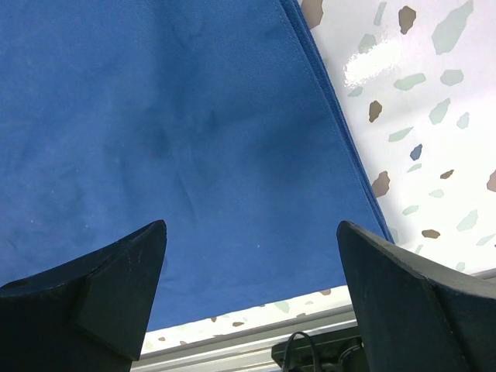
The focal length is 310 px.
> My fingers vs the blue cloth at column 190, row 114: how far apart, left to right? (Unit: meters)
left by 0.037
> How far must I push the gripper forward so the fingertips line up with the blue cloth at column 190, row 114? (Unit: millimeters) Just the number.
70
